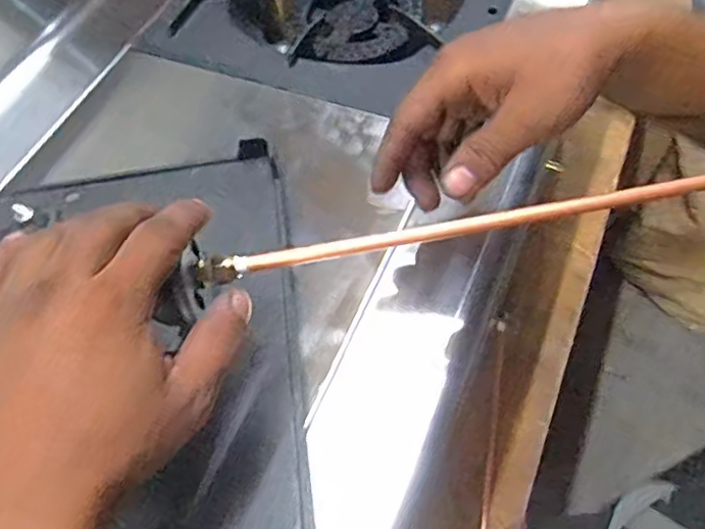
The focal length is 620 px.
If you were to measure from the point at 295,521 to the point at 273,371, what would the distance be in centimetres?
8.4

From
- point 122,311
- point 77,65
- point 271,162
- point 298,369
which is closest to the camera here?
point 122,311

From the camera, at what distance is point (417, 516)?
0.602 meters

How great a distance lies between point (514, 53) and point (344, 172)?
183mm

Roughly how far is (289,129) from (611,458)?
4.238 feet

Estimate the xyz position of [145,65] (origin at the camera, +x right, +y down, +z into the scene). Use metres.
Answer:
(-0.178, -0.171, 0.542)

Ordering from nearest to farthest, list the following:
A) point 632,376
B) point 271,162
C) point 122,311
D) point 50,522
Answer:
point 50,522
point 122,311
point 271,162
point 632,376

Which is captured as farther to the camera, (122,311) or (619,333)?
(619,333)

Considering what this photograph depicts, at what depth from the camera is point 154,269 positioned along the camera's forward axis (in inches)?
10.25

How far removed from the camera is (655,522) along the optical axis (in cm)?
27.4

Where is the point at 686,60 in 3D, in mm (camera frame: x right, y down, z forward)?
(176, -107, 317)

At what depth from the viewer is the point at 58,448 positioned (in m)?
0.229

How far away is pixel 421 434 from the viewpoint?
0.689 metres

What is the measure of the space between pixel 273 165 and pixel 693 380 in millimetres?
1352

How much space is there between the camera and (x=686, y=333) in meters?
1.545

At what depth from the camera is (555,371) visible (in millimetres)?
665

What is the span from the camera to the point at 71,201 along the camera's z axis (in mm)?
445

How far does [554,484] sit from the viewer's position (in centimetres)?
143.7

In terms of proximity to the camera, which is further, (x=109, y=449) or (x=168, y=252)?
(x=168, y=252)

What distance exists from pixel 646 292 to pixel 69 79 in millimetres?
1488

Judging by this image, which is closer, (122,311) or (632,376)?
(122,311)

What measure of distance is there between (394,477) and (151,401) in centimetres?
47.9

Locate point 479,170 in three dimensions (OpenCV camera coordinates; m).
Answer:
(0.063, -0.047, 0.306)
